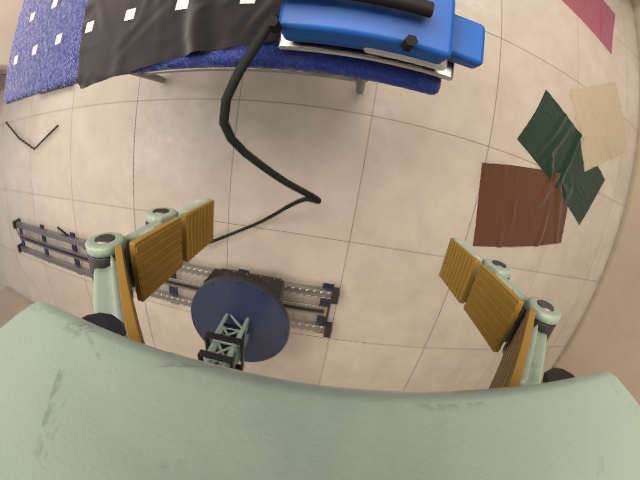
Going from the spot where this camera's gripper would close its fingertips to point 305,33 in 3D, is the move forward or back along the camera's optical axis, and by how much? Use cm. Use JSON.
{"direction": "forward", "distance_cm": 8.3}

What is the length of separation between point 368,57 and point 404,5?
10.6 centimetres

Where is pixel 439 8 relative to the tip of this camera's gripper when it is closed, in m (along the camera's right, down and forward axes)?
(0.142, -0.290, 0.044)

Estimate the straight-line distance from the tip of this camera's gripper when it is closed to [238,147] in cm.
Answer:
32.4

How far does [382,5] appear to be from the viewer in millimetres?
236

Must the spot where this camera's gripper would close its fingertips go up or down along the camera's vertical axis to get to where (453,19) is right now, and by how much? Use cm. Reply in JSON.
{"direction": "up", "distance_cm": 27.9}

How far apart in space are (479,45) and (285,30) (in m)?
0.261

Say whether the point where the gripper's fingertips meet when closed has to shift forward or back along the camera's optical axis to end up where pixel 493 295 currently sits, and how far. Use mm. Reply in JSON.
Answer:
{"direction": "back", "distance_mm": 70}

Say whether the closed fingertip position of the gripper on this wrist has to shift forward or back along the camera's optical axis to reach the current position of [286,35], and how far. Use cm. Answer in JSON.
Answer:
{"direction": "forward", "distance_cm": 9.5}

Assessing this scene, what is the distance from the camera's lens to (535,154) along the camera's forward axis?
1.122 metres

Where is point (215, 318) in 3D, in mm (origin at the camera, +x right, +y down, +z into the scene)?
(-495, 372, 1226)

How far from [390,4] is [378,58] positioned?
0.323 ft

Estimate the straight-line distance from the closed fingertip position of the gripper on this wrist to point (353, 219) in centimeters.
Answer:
111.5

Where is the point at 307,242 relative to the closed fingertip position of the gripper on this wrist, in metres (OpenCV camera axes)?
(-0.069, 0.013, 1.151)

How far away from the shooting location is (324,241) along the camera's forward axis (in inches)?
52.97

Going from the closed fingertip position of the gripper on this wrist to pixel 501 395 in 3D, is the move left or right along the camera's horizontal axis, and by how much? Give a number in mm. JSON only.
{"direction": "right", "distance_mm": 18}

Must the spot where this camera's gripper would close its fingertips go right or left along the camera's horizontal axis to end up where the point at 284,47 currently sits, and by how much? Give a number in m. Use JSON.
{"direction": "left", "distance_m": 0.058}

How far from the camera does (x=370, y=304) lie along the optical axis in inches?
57.33

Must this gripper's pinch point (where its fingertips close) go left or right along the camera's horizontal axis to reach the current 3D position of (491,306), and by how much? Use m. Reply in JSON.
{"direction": "right", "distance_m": 0.085}

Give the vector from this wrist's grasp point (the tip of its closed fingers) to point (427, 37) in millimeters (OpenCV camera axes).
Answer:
(123, -246, 61)
